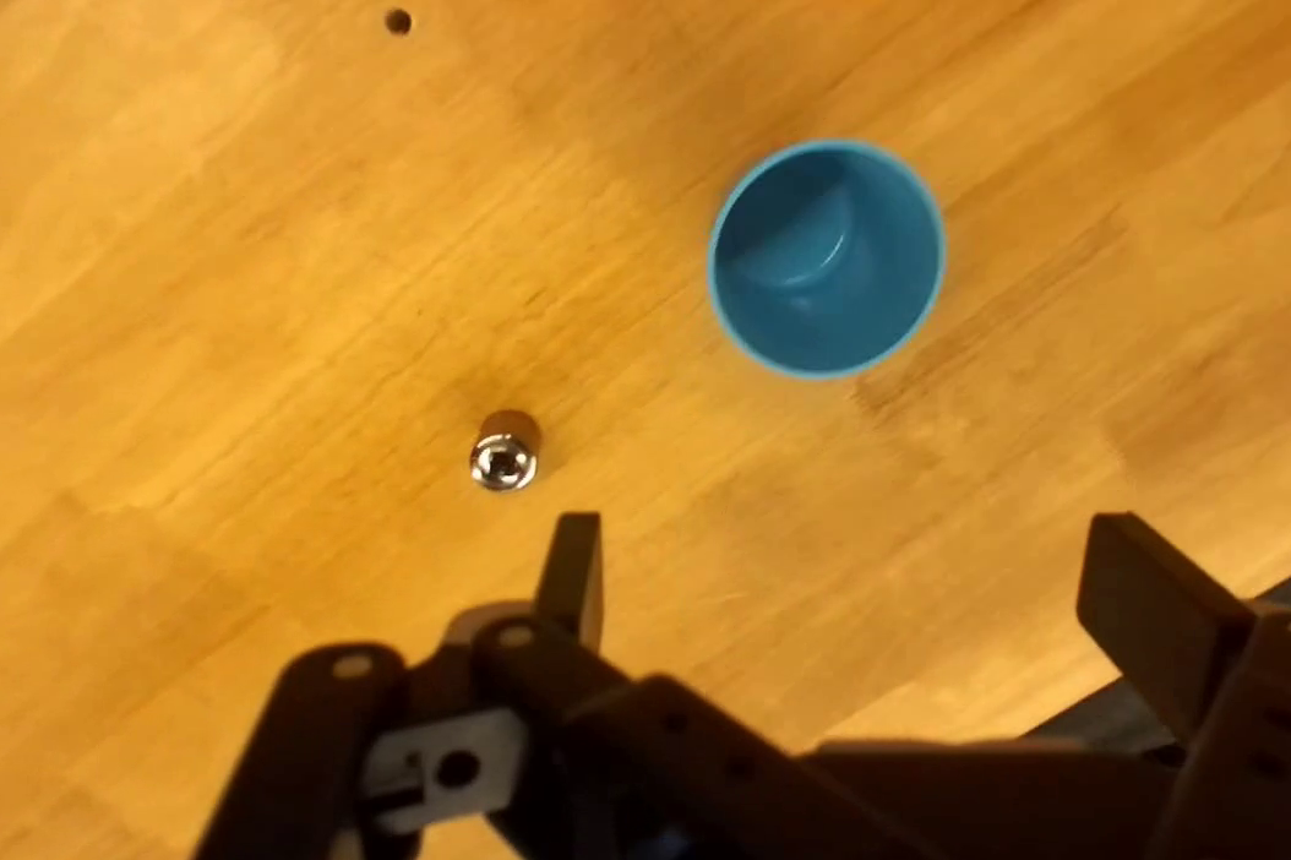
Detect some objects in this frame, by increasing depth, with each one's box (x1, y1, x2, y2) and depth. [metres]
silver metal socket: [470, 410, 541, 492]; 0.364 m
blue plastic cup: [708, 141, 947, 380]; 0.367 m

